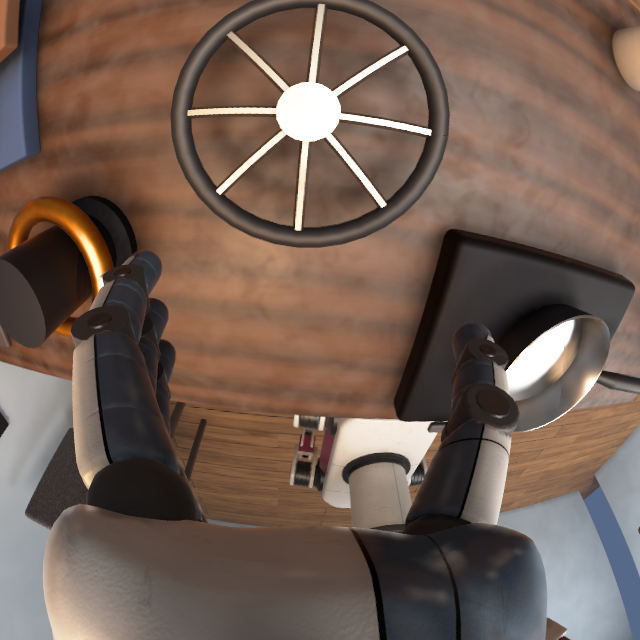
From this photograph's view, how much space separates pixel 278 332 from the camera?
327 mm

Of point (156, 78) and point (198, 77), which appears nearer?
point (198, 77)

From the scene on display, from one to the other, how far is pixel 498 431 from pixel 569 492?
4.465m

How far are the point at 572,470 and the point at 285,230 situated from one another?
143.22 inches

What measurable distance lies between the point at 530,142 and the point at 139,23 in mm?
379

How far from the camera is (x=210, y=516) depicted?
228.9cm

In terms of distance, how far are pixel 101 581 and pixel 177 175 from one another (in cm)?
28.8

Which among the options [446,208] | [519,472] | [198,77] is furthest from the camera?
[519,472]

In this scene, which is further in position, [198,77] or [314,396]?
[314,396]

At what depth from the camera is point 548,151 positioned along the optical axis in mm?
217

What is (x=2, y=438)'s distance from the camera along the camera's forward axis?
607 millimetres

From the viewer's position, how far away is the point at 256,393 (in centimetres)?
37.6

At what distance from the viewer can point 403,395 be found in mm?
339

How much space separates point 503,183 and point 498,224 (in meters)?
0.042

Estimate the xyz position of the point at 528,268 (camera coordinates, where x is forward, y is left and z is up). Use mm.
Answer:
(243, -195, 48)

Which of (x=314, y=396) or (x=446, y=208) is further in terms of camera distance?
(x=314, y=396)

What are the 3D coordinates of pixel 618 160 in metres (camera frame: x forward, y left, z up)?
(0.206, -0.345, 0.185)

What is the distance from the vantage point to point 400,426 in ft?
2.279

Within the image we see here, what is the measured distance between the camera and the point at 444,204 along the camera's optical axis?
25.4cm

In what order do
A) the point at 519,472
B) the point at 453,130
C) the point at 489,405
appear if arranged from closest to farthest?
1. the point at 489,405
2. the point at 453,130
3. the point at 519,472

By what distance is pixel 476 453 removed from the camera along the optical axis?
0.069 meters

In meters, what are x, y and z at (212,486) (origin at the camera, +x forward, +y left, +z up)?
(1.942, 0.778, -1.204)

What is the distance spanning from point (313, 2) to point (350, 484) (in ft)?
2.964
